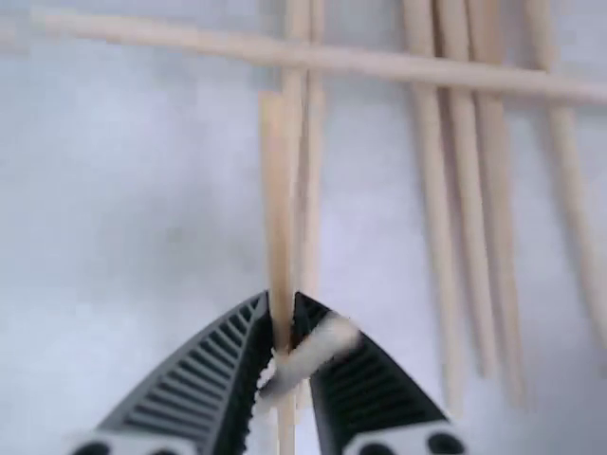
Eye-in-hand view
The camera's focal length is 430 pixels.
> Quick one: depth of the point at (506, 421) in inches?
About 7.4 in from the camera.
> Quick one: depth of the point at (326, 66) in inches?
About 4.2 in from the camera.
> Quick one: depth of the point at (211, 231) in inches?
About 5.4 in from the camera.
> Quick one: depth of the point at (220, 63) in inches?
About 4.3 in from the camera.
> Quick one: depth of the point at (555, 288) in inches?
About 5.9 in from the camera.
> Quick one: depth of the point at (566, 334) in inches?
About 6.3 in from the camera.
